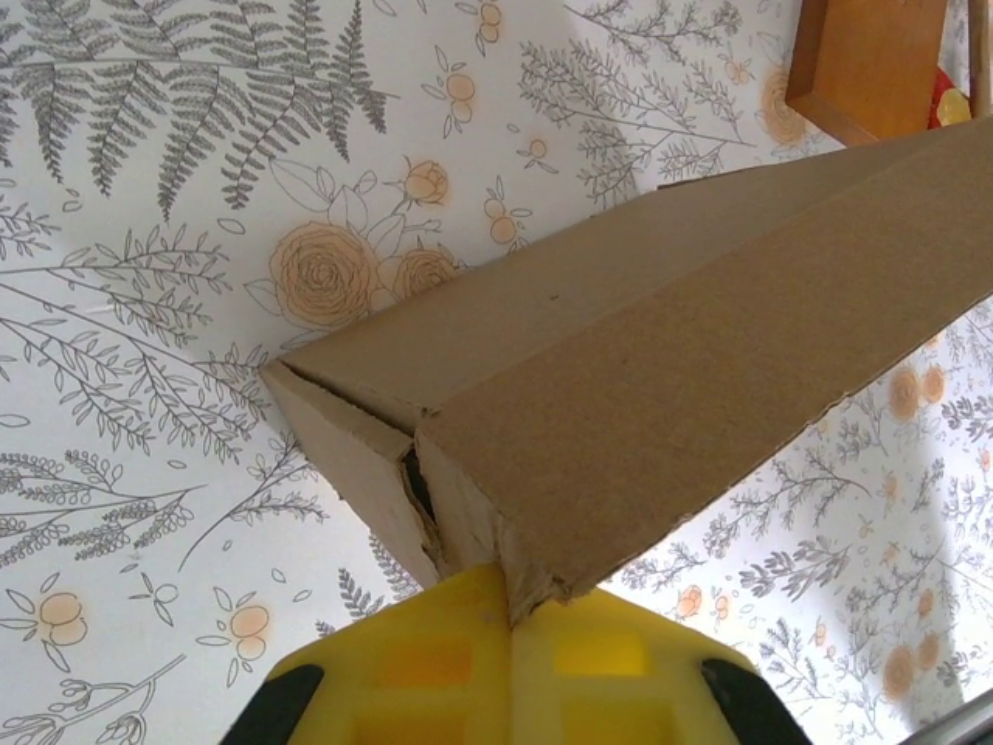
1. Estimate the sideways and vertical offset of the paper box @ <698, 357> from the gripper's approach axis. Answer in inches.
right by 1.2 inches / up by 1.3 inches
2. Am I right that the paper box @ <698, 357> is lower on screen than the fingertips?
no
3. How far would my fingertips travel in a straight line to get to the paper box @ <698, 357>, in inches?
1.9 inches
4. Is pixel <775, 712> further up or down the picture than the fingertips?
down
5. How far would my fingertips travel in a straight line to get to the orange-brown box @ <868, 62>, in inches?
16.3 inches
